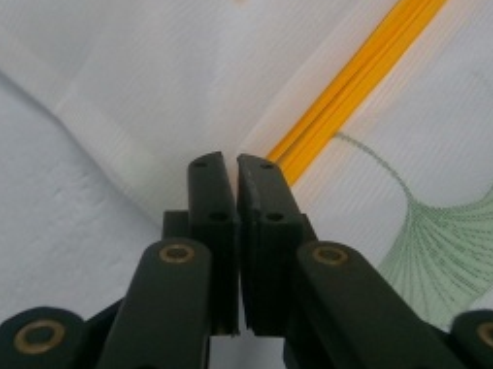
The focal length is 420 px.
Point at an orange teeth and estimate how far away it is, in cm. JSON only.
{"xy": [361, 68], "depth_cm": 13.5}
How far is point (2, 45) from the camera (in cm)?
13.5
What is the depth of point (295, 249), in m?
0.08
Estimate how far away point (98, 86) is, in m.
0.14
